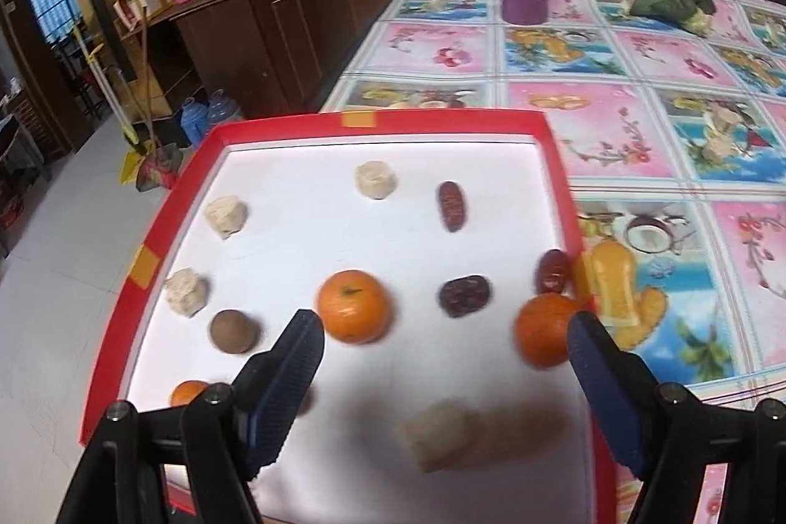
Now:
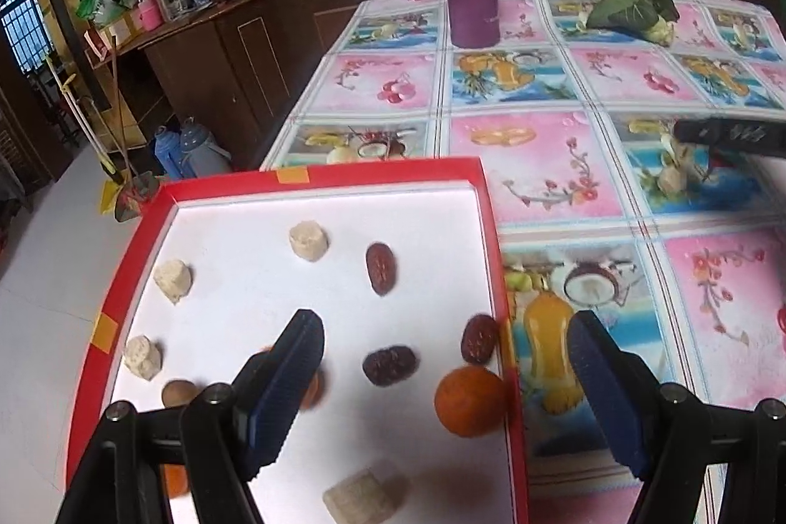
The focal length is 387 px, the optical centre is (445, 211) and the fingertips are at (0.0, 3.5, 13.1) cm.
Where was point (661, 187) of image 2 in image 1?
[706, 156]
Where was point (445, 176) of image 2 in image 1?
[511, 128]
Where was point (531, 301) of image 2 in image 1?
[595, 245]
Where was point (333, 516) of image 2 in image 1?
[408, 450]
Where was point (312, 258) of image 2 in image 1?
[379, 196]
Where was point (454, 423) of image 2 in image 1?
[532, 354]
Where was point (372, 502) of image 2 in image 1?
[451, 436]
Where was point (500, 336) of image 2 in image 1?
[573, 270]
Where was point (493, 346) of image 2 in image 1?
[566, 281]
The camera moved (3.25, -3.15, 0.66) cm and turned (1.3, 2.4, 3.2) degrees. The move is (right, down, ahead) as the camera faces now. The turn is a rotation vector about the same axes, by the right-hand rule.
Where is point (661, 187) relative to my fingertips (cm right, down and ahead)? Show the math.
Match in image 1: (706, 156)
Lens distortion: too large to triangulate
Depth ≈ 26.2 cm
Right of the camera ≈ 16.6 cm
Down from the camera ≈ -1.8 cm
Offset = (right, down, depth) - fingertips = (16.6, -1.8, 26.2) - (0.0, 3.5, 13.1) = (16.6, -5.3, 13.1) cm
Is that point where the fingertips would close? no
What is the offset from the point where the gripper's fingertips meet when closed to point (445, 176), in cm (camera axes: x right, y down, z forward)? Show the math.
Match in image 1: (511, 128)
Lens distortion: small
Without the rotation = (511, 128) rotated by (-1.3, -2.4, -3.2) degrees = (490, 135)
Parallax in x = 490 - 445 = 45 px
Pixels from centre = 490 - 445 = 45 px
Depth = (focal length × move right - pixels from centre × move ahead) / parallax = (387 × 3.25 - 45 × 0.66) / 45 = (1257.75 - 29.7) / 45 = 1228.05 / 45 = 27.3 cm
Right of the camera = (x - centre x) × depth / focal length = (445 - 445) × 27.3 / 387 = 0.0 cm
Down from the camera = (y - centre y) × depth / focal length = (176 - 211) × 27.3 / 387 = -2.5 cm
Offset = (right, down, depth) - fingertips = (0.0, -2.5, 27.3) - (0.0, 3.5, 13.1) = (0.0, -6.0, 14.2) cm
Is that point where the fingertips would close? no
